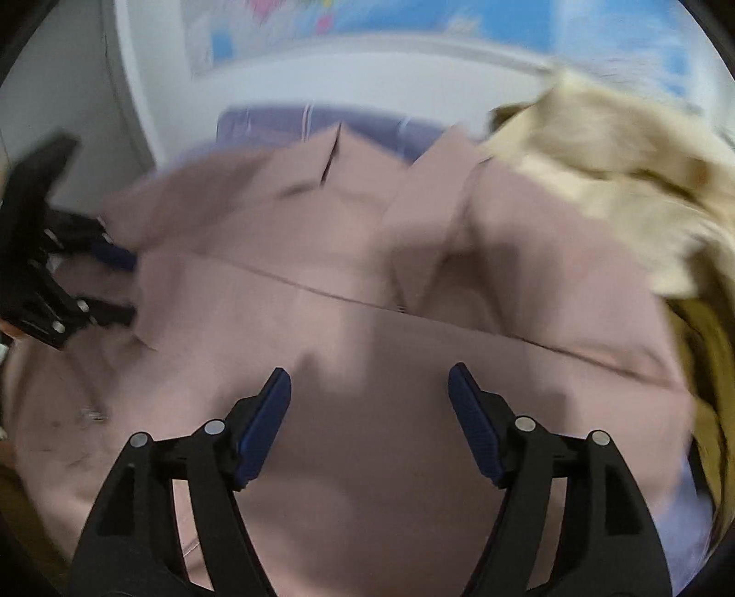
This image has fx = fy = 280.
Is point (x=421, y=333) further back in the scene than point (x=274, y=401)? Reply YES or NO.
YES
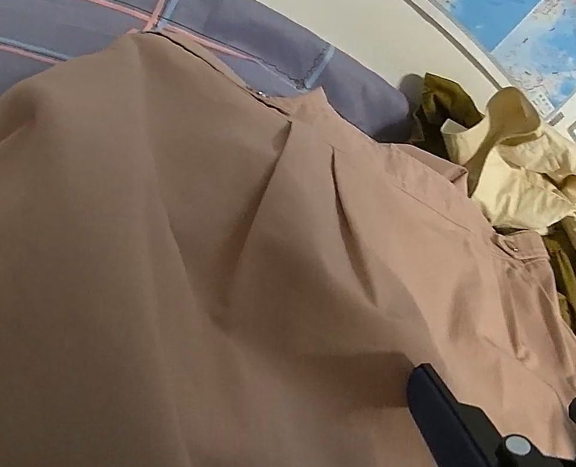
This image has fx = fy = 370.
Is point (x=494, y=165) further back in the scene than point (x=418, y=92)? Reply YES or NO.
NO
